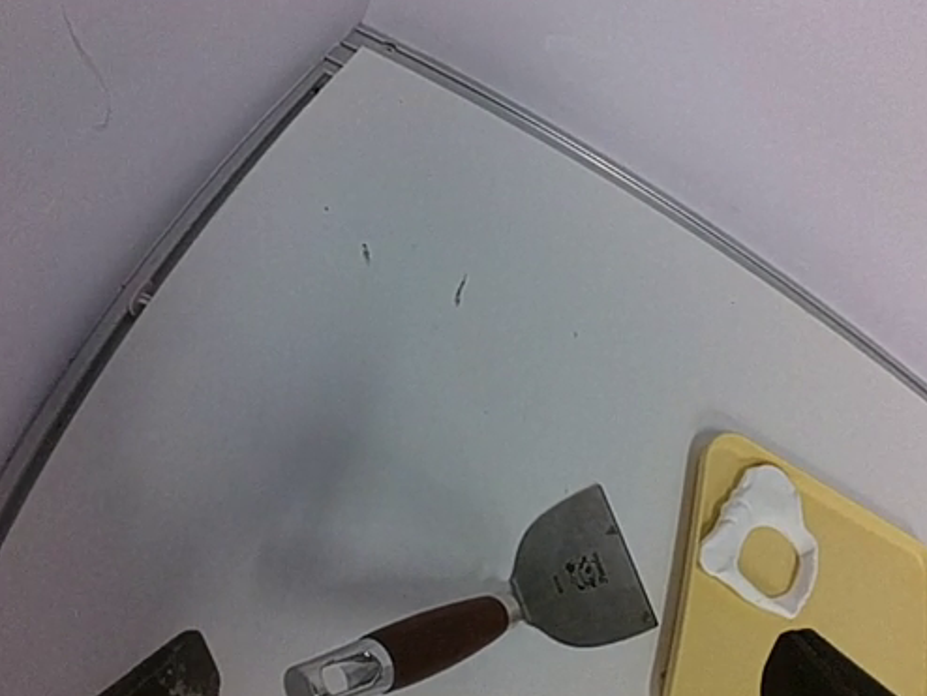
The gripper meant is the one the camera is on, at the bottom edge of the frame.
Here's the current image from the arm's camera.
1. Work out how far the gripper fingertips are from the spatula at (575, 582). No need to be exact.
Close to 10 in.
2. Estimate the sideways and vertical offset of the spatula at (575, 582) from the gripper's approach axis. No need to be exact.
Shift 2 in to the right and 7 in down.
